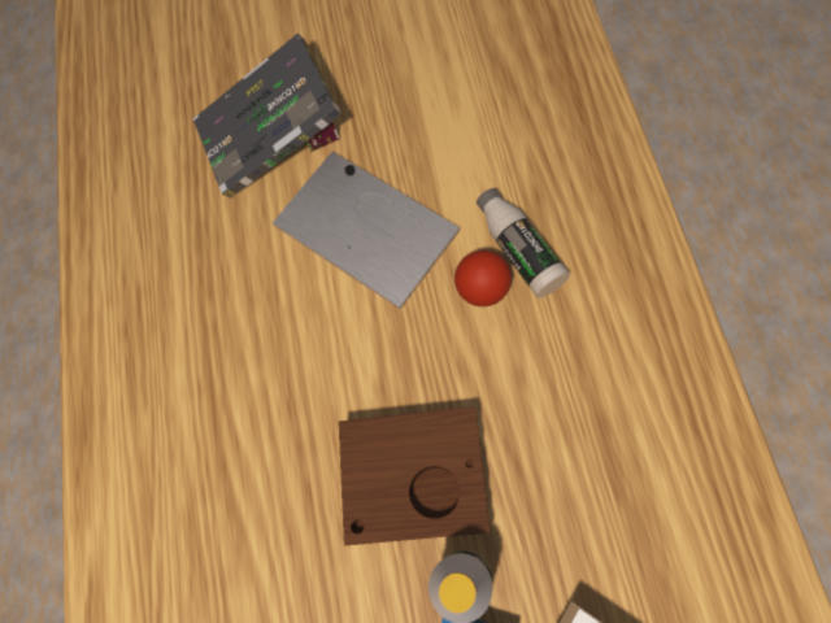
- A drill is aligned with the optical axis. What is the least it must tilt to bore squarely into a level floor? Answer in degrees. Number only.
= 20
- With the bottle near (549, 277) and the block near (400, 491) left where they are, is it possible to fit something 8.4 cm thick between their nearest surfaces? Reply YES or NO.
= YES
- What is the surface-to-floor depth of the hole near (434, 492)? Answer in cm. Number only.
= 2.7
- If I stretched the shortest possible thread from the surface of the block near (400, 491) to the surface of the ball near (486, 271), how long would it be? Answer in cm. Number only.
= 12.0
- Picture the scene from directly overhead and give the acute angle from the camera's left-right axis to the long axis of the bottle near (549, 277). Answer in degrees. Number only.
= 59
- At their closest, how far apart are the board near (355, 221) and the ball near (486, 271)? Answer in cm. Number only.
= 3.9
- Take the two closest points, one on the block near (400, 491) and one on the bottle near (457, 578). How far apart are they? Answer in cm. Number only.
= 1.5
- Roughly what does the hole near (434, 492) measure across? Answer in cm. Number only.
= 5.3
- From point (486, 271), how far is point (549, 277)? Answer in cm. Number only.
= 7.4
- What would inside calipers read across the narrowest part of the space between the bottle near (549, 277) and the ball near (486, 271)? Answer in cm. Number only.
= 0.9
